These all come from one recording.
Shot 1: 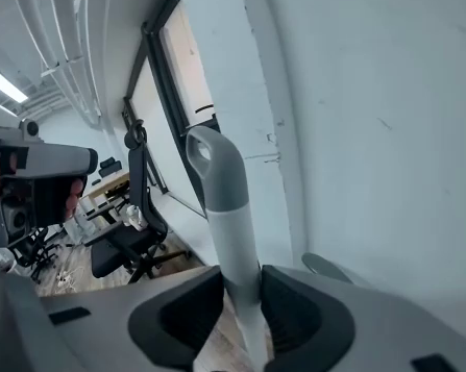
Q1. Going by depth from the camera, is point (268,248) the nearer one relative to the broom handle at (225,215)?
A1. No

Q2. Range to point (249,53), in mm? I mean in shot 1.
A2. 145

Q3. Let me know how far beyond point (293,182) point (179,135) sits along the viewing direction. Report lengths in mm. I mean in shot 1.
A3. 849

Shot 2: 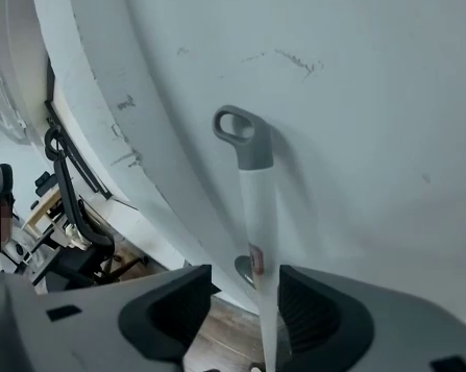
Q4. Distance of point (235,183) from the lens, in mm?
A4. 137

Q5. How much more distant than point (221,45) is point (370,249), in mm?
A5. 37

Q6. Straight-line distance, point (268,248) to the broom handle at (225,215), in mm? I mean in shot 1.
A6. 253

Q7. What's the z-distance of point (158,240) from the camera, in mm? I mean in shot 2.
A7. 1186

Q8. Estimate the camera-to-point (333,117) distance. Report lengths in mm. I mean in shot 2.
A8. 67

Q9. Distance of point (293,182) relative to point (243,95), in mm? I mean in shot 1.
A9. 134

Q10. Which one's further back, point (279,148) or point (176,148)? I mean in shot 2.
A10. point (176,148)

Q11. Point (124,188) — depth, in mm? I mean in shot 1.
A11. 2948

